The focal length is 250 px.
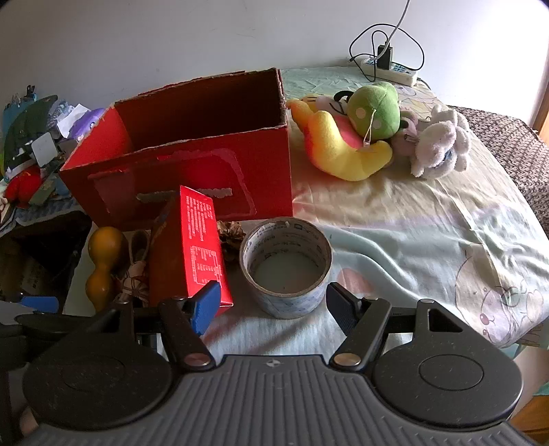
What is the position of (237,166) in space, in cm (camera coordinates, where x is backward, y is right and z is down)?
(-24.9, -3.5, -5.9)

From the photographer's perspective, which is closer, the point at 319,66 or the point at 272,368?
the point at 272,368

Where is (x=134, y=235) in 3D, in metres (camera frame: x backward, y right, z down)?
(-0.260, -0.157, 0.012)

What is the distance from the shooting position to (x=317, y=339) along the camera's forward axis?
8.51 inches

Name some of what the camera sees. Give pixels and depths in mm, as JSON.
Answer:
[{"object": "pine cone", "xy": [231, 235], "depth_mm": 264}, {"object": "power strip", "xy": [390, 73], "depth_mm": 566}, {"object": "sheet", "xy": [394, 240], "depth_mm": 278}]

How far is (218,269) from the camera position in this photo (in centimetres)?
22.0

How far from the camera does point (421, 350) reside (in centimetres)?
5.4

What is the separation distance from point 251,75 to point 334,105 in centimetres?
13.0

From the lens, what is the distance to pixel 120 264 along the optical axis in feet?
0.857

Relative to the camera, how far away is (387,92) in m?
0.294

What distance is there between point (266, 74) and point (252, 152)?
0.176 metres

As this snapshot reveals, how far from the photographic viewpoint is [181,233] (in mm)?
212

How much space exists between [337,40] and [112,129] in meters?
0.655

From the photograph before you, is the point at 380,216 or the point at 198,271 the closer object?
the point at 198,271

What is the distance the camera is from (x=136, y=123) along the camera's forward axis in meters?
0.368

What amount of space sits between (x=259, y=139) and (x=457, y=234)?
0.907 feet

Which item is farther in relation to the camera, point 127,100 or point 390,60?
point 390,60

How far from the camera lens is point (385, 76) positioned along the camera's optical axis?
58.2cm
